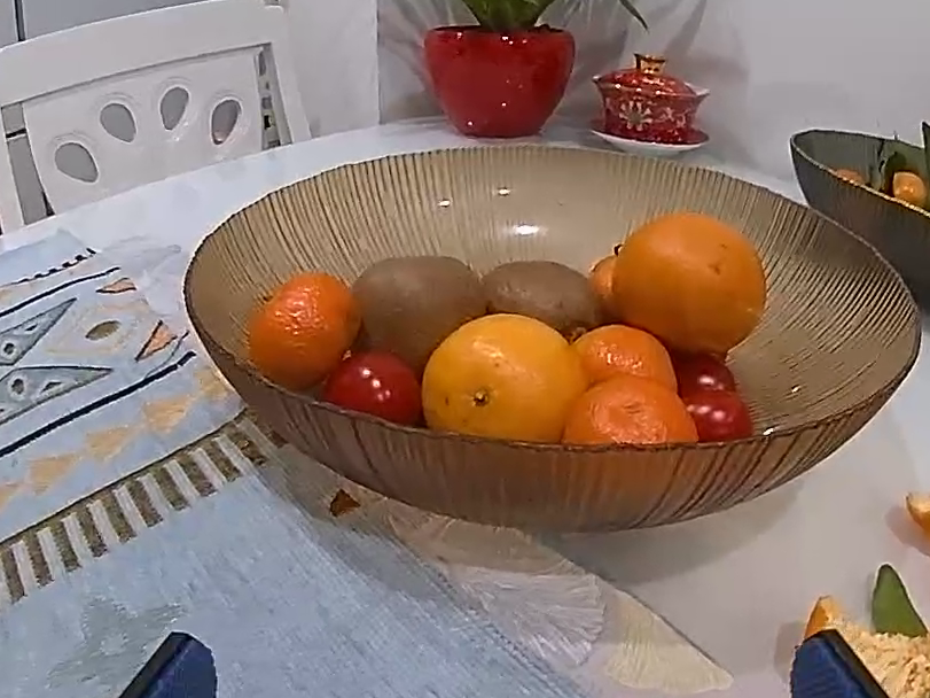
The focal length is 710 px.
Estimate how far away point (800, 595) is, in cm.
21.0
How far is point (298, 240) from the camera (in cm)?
30.3
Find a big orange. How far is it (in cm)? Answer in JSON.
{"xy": [689, 278], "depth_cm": 23.9}
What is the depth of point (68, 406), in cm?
26.3
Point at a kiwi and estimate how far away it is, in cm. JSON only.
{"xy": [415, 299], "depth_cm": 25.3}
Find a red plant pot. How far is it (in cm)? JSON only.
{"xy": [492, 82], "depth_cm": 62.6}
